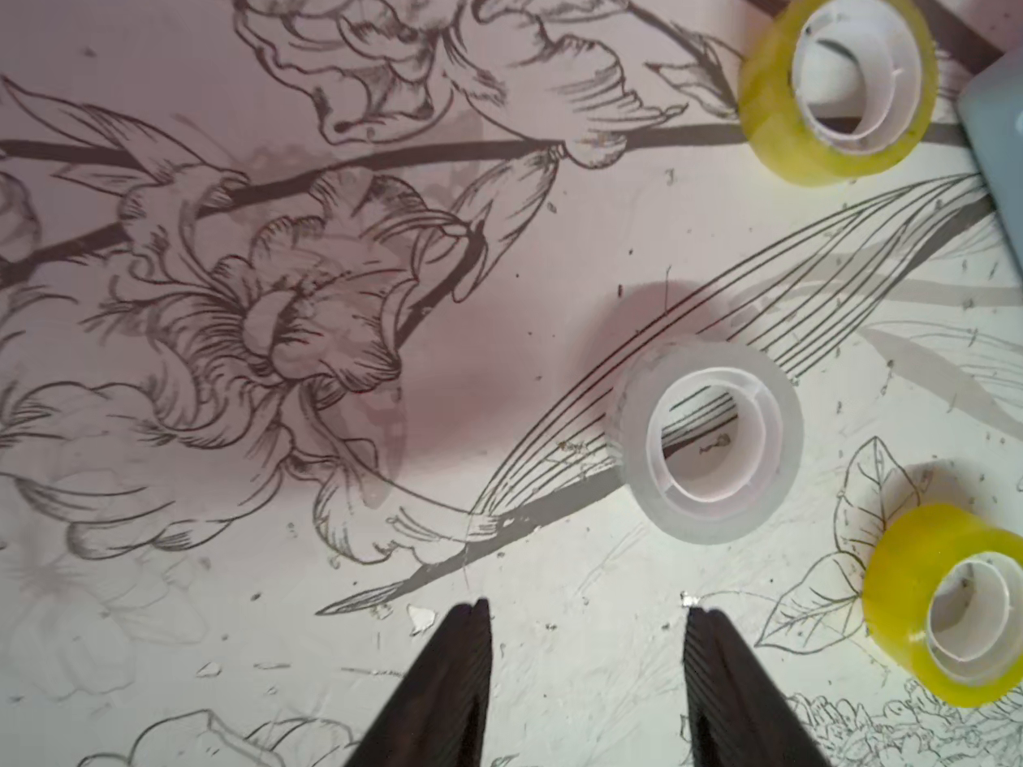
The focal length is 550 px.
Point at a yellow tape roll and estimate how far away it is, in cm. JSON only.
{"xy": [987, 644], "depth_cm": 16.1}
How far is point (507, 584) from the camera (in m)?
0.143
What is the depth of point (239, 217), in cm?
12.4
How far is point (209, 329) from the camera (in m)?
0.124
